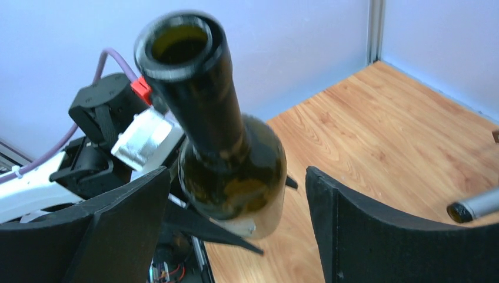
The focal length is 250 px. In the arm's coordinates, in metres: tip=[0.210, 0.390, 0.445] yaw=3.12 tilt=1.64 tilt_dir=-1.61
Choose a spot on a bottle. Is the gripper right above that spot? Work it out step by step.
Bottle: at (233, 156)
Going straight down, the gripper lands at: (237, 173)
Offset right in the image ≈ 0.003 m
Offset up in the image ≈ -0.003 m
Image right, in the arm's axes = (cos(yaw), sin(yaw)) = (cos(3.12), sin(3.12)) = (-1.000, 0.022)
Image up, in the arm's axes = (-sin(yaw), cos(yaw)) = (-0.022, -1.000)
Move = offset right × image right + offset up × image up = 0.003 × (-1.000, 0.022) + (-0.003) × (-0.022, -1.000) = (-0.003, 0.003) m
Goal = tip + move = (0.210, 0.390) + (-0.003, 0.003) = (0.207, 0.393) m
Length of the move = √((-0.003)² + 0.003²) = 0.004 m
Lined up (within 0.02 m)? 0.004 < 0.02, so yes
